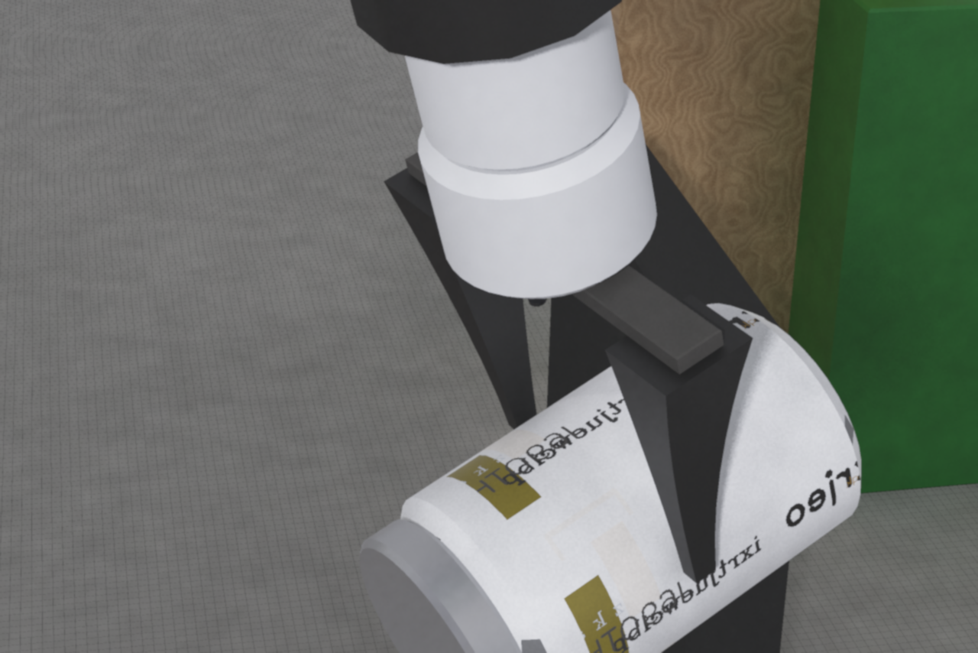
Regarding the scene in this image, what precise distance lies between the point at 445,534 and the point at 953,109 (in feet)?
7.065

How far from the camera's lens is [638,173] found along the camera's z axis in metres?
0.541

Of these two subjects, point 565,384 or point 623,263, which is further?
point 565,384

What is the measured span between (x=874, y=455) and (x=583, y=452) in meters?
2.300

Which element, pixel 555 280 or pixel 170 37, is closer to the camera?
pixel 555 280

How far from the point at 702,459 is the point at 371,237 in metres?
3.099

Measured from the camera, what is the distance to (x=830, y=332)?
108.99 inches

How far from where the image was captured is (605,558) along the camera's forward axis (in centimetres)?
60.1

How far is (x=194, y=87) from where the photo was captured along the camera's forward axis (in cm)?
433.5

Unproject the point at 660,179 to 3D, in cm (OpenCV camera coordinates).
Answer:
(18.7, -16.1, 224.4)

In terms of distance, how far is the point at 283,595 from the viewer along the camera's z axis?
8.600ft

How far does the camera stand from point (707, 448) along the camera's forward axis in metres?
0.564

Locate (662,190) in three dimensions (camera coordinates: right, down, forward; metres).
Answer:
(0.186, -0.146, 2.214)

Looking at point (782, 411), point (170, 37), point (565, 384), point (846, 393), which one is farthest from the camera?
point (170, 37)

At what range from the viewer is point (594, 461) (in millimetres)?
612

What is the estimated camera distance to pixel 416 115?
4.211 m

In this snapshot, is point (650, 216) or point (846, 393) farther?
point (846, 393)

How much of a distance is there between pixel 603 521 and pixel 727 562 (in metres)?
0.045

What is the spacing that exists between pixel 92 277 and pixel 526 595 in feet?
9.714

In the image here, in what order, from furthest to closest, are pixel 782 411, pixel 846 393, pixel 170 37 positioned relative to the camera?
1. pixel 170 37
2. pixel 846 393
3. pixel 782 411

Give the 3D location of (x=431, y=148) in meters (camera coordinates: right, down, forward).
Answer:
(-0.015, -0.047, 0.541)

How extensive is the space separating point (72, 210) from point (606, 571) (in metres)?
3.237

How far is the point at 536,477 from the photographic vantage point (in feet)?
2.002
